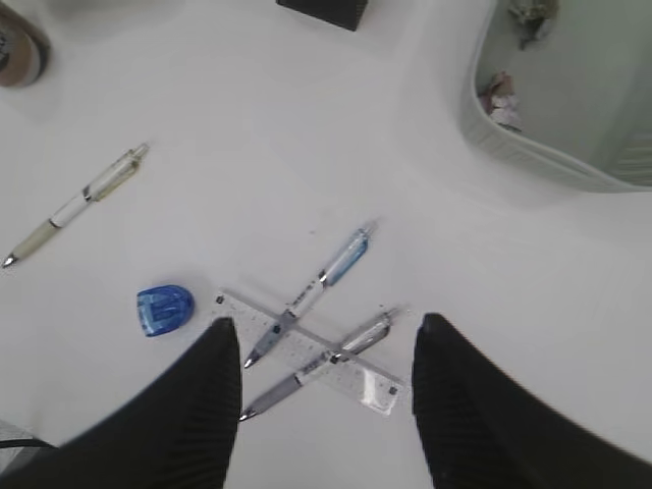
Find the distance between the point at (x=619, y=308) and the camera. Spell it out.
thirty-eight centimetres
Which one is more distant from the lens: the point at (x=508, y=423) or the point at (x=21, y=296)?
the point at (x=21, y=296)
For this image, determine the depth of the point at (x=275, y=96). Spell it out.
forty-one centimetres
Between the point at (x=143, y=55) and the point at (x=21, y=296), what's the distance? Spell it out.
twenty-two centimetres
Depth of the point at (x=631, y=360) from the viewer? Spell it out.
thirty-eight centimetres
Camera distance of the point at (x=362, y=212)? Spell it out.
forty centimetres
At what distance from the camera does the point at (x=143, y=55) appear? Spell it out.
forty-two centimetres
Estimate the real-world distance between the point at (x=631, y=360) and the point at (x=275, y=96). Spell it out.
thirty-four centimetres
